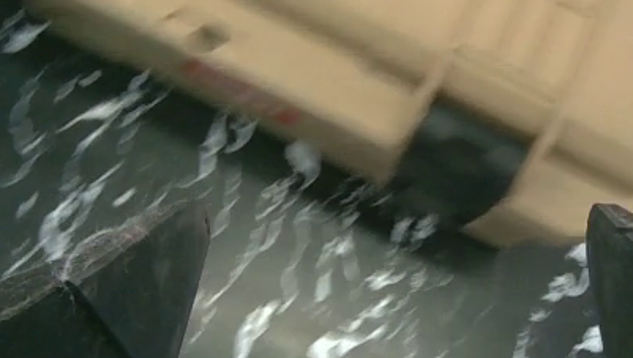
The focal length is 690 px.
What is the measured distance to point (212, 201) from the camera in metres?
0.488

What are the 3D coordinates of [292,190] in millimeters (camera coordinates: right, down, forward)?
(-15, 7, 492)

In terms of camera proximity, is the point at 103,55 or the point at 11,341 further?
the point at 103,55

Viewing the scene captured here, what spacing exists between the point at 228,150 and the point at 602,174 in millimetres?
279

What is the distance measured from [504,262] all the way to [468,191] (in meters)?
0.190

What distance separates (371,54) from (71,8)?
0.152m

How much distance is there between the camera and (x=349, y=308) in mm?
471

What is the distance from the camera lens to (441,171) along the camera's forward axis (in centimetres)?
31.0

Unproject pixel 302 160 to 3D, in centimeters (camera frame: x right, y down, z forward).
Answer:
(-0.8, -1.4, 49.8)

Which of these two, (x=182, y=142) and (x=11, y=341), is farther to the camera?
(x=182, y=142)

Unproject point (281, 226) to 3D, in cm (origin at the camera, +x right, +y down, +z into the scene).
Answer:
(-2.2, 3.2, 48.4)

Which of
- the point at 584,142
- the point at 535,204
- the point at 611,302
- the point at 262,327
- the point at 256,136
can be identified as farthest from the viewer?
the point at 256,136

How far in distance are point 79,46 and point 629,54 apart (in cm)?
37.9

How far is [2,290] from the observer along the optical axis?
0.101 metres

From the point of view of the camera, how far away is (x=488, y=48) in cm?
28.9

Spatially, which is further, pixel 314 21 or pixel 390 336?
pixel 390 336

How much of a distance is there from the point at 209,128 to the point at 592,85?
29.1 cm

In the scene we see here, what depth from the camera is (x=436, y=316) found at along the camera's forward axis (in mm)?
472

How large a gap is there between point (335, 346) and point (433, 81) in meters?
0.236

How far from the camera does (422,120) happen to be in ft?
0.981

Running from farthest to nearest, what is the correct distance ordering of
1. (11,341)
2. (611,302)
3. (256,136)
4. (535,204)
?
1. (256,136)
2. (535,204)
3. (611,302)
4. (11,341)

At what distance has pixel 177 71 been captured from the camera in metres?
0.446

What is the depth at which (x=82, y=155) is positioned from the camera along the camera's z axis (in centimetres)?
49.3
